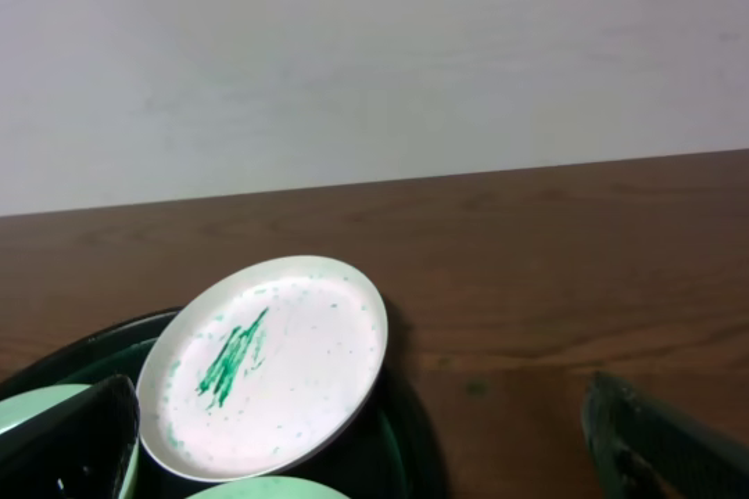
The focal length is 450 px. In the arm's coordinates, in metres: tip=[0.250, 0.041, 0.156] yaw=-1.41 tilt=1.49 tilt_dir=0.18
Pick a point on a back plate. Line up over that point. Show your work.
Back plate: at (265, 363)
Going straight down, the gripper lands: below the image
Gap right in the image ≈ -0.091 m
Gap up in the image ≈ 0.173 m
Image right, in the arm's axes = (cos(yaw), sin(yaw)) = (cos(-1.41), sin(-1.41)) = (0.160, -0.987)
Image up, in the arm's axes = (-sin(yaw), cos(yaw)) = (0.987, 0.160)
Move = gap right × image right + gap up × image up = -0.091 × (0.160, -0.987) + 0.173 × (0.987, 0.160) = (0.156, 0.117) m
Goal = tip + move = (0.250, 0.041) + (0.156, 0.117) = (0.406, 0.158) m
Distance to move = √(0.156² + 0.117²) = 0.195 m
Lined up to begin with (within 0.02 m)? 0.195 ≥ 0.02, so no
